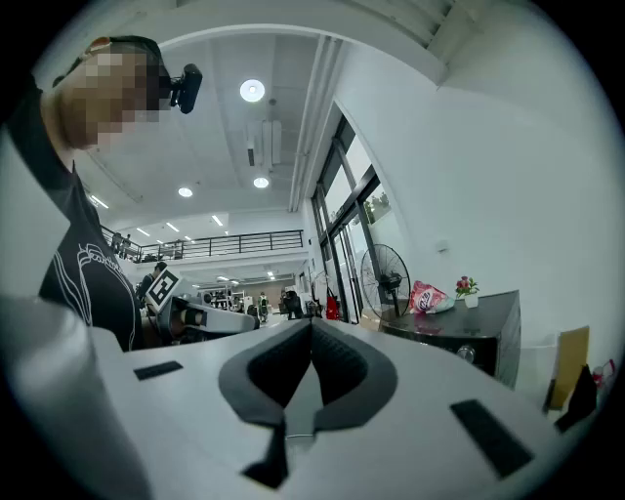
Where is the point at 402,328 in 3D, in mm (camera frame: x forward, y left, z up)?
(588, -434, -388)

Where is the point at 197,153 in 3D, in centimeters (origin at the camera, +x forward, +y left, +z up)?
(290.1, 297.1, 244.6)

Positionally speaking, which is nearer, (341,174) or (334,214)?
(341,174)

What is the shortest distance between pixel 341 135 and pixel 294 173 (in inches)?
64.75

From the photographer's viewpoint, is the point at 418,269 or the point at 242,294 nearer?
the point at 418,269

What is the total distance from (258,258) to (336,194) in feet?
9.97

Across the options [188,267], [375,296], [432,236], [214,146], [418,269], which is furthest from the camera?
[188,267]

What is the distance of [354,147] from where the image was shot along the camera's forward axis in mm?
2539

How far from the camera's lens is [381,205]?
6.946 feet

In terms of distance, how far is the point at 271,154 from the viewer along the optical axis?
3640mm

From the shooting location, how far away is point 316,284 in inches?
146.14

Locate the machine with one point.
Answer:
(478, 328)

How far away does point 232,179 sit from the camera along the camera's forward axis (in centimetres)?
404.5

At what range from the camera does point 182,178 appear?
3.34m

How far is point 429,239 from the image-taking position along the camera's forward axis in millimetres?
1129

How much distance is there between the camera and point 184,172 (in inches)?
126.11

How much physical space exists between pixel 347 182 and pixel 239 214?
12.613ft

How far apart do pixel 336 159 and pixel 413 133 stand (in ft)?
7.95
